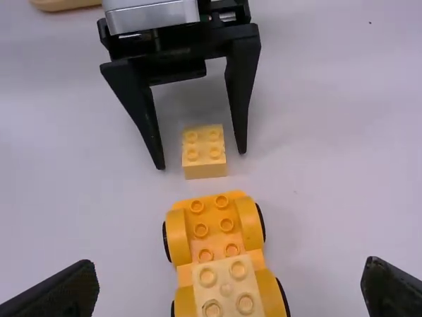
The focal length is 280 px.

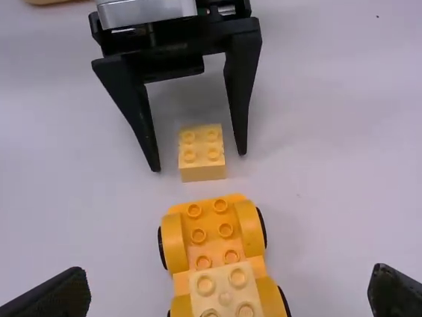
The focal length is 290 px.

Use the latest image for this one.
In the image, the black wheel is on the right.
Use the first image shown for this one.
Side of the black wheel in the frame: right.
